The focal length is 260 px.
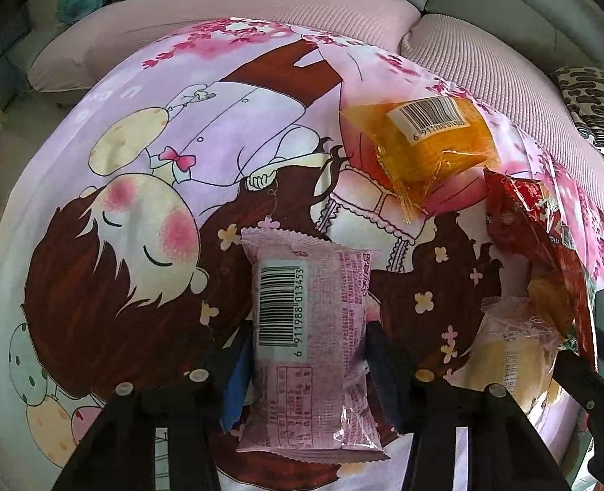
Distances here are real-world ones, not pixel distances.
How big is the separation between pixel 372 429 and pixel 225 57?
288 mm

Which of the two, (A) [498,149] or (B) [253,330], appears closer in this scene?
(B) [253,330]

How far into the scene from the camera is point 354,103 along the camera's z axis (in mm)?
168

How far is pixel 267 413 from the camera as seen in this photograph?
3.23 inches

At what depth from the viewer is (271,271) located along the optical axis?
0.335ft

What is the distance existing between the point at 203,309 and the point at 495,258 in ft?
0.601

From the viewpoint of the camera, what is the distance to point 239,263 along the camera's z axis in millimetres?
128

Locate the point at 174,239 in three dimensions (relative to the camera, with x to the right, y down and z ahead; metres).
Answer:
(-0.068, -0.004, 0.127)

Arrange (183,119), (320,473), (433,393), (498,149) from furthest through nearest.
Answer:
(498,149)
(183,119)
(320,473)
(433,393)

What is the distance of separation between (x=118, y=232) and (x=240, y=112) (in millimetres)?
108

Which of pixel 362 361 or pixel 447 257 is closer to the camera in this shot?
pixel 362 361

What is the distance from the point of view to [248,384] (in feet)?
0.289

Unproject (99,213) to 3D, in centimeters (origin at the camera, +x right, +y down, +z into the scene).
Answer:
(-12.8, -2.2, 12.6)

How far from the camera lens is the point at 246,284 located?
125 millimetres

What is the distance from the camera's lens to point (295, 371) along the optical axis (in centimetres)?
8.6

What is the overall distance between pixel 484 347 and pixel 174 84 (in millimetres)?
285

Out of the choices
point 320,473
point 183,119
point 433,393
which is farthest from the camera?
point 183,119

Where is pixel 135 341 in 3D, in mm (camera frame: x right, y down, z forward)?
(-88, 48, 108)

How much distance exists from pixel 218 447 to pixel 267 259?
0.099 m

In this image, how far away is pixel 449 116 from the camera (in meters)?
0.121

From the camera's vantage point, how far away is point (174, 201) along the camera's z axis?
0.434 feet

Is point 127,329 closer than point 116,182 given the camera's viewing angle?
Yes

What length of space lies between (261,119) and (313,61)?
0.098 metres
